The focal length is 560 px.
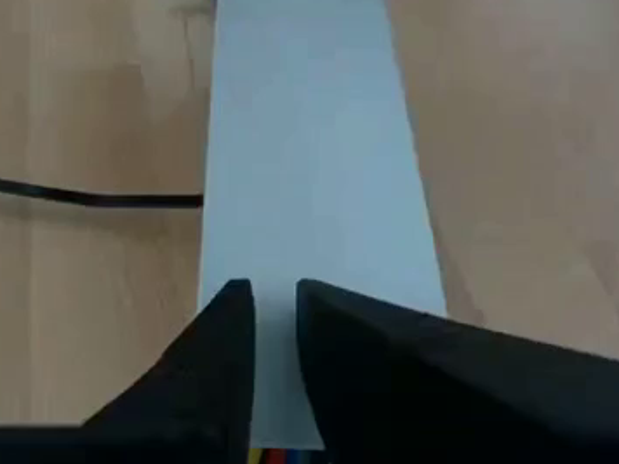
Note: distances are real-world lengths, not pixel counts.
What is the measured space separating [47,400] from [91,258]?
4.1 cm

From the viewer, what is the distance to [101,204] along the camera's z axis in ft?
0.536

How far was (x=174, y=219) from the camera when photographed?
16.5cm

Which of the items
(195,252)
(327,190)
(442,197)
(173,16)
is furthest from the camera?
(173,16)

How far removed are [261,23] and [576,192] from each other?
0.377ft

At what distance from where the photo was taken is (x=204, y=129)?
0.605ft

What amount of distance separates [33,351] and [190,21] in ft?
0.445

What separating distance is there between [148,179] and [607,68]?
176mm

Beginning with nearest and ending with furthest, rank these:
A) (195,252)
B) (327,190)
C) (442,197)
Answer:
(327,190)
(195,252)
(442,197)

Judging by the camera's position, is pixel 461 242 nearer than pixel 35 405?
No

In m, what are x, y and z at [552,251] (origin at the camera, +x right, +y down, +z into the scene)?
(0.071, 0.005, 0.179)

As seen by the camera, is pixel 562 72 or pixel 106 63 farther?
pixel 562 72

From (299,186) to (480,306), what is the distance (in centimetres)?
7.3

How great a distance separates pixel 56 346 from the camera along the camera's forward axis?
14.1 centimetres

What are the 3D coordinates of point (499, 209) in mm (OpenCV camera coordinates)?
(58, -7, 184)

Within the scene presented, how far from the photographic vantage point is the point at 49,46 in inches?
7.61

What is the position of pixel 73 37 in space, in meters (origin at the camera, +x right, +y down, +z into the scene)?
(-0.088, -0.073, 0.197)

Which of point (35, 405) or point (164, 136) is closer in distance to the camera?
point (35, 405)

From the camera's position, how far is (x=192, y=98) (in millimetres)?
190

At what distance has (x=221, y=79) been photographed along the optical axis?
0.136 meters

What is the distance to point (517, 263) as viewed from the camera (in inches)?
6.89

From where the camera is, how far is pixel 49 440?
3.2cm

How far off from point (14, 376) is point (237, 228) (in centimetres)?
7.3
